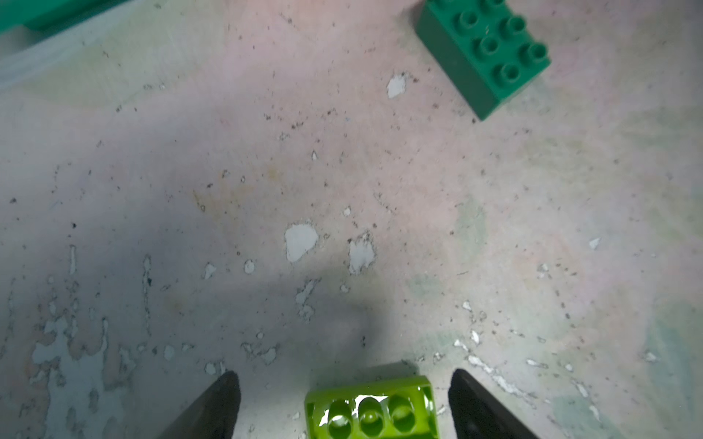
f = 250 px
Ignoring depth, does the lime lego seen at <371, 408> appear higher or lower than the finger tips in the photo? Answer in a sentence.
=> The lime lego seen at <371, 408> is lower in the photo.
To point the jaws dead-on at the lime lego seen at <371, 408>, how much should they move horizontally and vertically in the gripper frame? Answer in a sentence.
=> The offset is 0.6 inches to the right and 1.4 inches down.
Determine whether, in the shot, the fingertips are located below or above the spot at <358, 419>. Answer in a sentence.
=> The fingertips appear above the spot at <358, 419> in the shot.
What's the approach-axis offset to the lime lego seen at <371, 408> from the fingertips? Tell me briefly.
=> 0.5 inches forward.
